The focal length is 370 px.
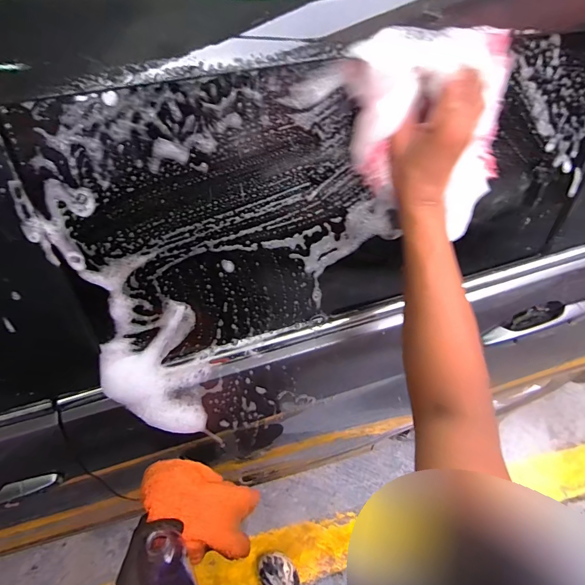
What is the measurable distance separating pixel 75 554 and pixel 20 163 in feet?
5.295

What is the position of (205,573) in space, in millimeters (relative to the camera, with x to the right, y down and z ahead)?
(-331, 1063, 1382)

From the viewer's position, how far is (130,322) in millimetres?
479

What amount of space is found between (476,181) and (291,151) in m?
0.217

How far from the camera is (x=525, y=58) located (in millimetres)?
419

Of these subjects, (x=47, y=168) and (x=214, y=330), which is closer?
(x=47, y=168)

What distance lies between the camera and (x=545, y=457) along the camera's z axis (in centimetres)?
167.8

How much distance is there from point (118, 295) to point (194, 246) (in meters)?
0.113

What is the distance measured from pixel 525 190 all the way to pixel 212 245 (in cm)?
45.9

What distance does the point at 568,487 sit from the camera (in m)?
1.591

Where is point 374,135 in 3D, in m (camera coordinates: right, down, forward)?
(0.086, -0.166, 0.386)

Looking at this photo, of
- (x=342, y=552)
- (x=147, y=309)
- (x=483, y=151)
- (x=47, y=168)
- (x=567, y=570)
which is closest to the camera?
(x=47, y=168)

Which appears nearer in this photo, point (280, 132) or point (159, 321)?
point (280, 132)

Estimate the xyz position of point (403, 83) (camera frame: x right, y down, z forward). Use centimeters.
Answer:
(10.9, -20.5, 35.9)

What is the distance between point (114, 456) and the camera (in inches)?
31.50

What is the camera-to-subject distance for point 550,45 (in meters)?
0.418

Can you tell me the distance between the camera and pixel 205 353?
55.4cm

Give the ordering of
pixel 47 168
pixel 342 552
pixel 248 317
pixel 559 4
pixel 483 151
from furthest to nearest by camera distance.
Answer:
pixel 342 552, pixel 559 4, pixel 248 317, pixel 483 151, pixel 47 168

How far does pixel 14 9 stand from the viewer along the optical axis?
11.43 inches

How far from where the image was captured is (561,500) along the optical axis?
5.284ft

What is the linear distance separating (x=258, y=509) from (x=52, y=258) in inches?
54.47

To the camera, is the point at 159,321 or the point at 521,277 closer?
the point at 159,321

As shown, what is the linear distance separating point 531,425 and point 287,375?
1.706m
